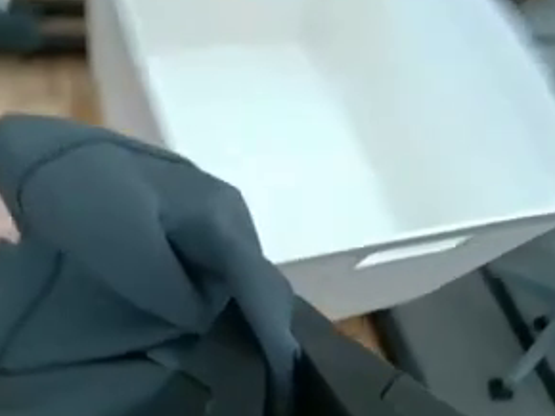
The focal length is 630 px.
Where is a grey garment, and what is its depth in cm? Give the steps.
Location: (131, 261)
Opposite edges: (121, 356), (138, 142)
Apparent size = √((138 − 121)² + (356 − 142)²) = 215 px
Actual size ≈ 3.6 cm
Depth = focal length × actual size / apparent size = 630 × 3.6 / 215 = 10.5 cm
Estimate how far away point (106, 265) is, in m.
0.102
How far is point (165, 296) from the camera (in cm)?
9.7
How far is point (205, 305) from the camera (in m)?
0.096
